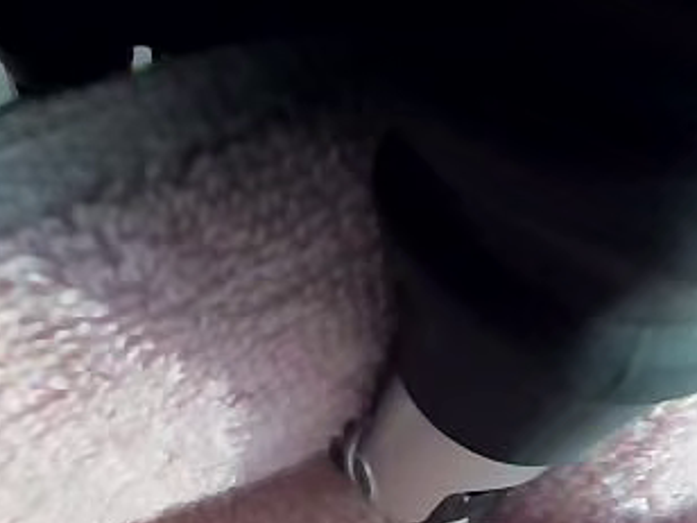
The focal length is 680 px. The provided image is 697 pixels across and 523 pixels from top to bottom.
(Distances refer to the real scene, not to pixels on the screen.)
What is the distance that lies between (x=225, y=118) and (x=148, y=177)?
11mm

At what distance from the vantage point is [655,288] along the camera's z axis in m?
0.063

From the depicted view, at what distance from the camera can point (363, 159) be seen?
86mm

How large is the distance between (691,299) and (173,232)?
2.26 inches

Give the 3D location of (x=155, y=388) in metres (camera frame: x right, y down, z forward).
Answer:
(-0.024, 0.016, 0.084)

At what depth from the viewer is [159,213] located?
8.4 cm

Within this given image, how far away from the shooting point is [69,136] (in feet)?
0.270

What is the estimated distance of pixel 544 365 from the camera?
7.0cm

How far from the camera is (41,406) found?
8.3cm

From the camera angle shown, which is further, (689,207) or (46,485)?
(46,485)

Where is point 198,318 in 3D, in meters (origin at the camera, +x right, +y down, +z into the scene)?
(-0.018, 0.007, 0.085)

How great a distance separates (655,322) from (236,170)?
5.0 cm

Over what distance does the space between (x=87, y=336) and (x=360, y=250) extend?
1.37 inches

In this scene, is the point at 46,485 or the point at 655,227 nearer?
the point at 655,227

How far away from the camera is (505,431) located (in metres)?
0.074

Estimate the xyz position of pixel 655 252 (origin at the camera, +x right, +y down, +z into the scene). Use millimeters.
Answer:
(27, -1, 60)

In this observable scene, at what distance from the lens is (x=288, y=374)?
0.085 metres

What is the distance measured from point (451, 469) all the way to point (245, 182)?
0.042m

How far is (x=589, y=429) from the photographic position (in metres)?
0.072

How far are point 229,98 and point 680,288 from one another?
2.09 inches
